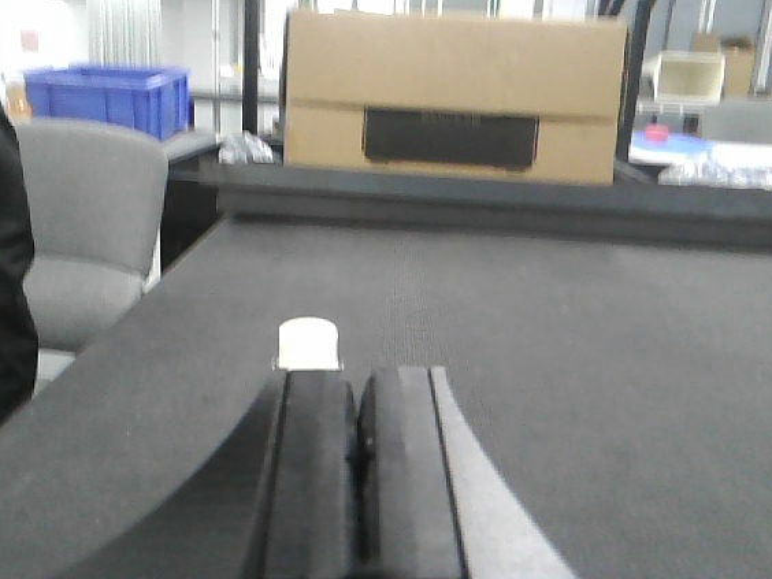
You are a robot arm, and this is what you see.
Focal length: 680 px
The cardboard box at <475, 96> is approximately 217 mm in width.
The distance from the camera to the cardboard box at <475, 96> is 944 mm.
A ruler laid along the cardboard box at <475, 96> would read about 465 mm.
